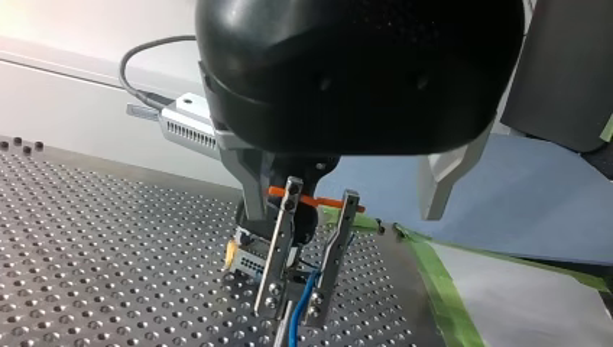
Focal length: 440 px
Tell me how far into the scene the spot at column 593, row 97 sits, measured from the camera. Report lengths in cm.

It's roughly 103.0 centimetres from the lens.

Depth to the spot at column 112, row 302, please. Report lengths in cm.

Somewhere near 34.2 centimetres.

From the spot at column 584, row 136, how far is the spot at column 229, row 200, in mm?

Around 893 millimetres.

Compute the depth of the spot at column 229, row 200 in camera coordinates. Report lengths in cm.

60.6 centimetres from the camera.

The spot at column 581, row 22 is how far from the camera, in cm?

About 106.5 centimetres.

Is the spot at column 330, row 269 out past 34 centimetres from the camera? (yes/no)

No.

